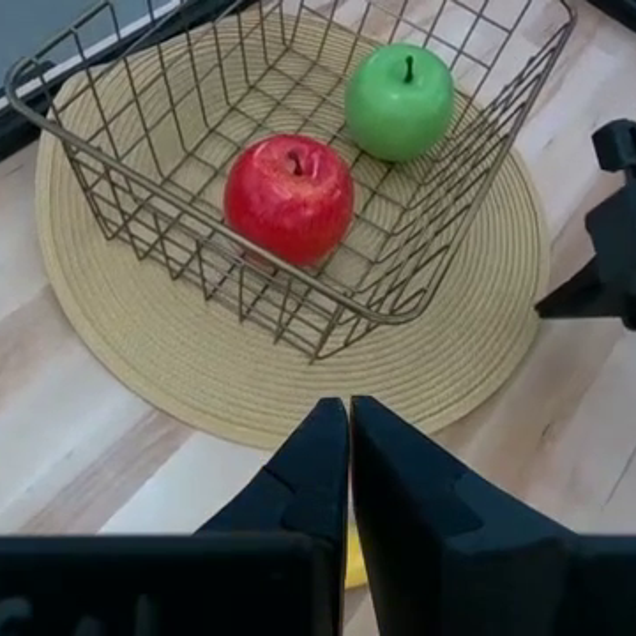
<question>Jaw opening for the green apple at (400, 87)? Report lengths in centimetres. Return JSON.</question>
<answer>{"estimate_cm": 7.5}</answer>
